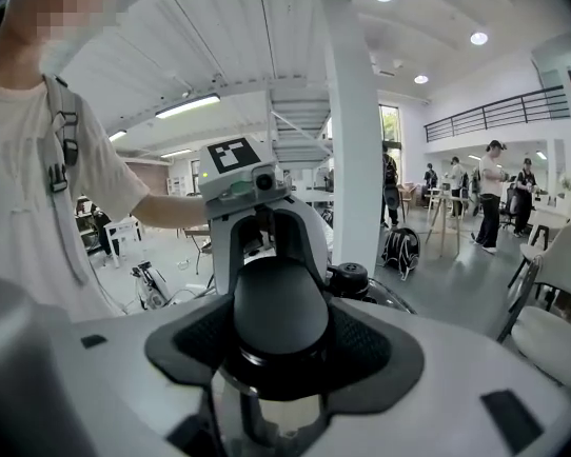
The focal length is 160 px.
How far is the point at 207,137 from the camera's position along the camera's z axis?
392.7cm

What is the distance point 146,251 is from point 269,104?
3734 millimetres

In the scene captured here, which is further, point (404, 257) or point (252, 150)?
point (404, 257)

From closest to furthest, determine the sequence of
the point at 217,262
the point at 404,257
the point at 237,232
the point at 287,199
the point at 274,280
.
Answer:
the point at 274,280, the point at 217,262, the point at 237,232, the point at 287,199, the point at 404,257

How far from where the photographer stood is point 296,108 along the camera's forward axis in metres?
1.282

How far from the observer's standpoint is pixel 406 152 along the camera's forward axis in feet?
15.001

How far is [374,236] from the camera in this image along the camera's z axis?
0.925 meters

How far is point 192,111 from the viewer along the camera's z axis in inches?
103.11

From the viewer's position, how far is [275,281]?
0.099 meters

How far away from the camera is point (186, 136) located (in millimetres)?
3888

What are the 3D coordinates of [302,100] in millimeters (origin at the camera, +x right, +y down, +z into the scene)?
(153, -1092, 1129)

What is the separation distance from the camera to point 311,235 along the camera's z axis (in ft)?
0.483

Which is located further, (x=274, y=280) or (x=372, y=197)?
(x=372, y=197)

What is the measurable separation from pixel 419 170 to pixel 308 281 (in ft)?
23.373

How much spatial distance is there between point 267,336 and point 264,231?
0.496 feet

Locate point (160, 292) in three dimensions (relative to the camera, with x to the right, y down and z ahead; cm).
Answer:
(-129.6, 67.8, 134.9)

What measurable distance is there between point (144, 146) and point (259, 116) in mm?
4051

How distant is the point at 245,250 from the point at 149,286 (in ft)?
5.880

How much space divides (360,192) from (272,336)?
0.944 m

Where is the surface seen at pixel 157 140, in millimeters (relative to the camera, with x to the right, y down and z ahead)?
(-3920, -2668, 3668)

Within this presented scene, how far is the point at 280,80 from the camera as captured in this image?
1.938 metres

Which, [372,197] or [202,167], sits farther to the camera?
[372,197]

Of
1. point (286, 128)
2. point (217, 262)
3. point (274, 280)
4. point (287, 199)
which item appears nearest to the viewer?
point (274, 280)
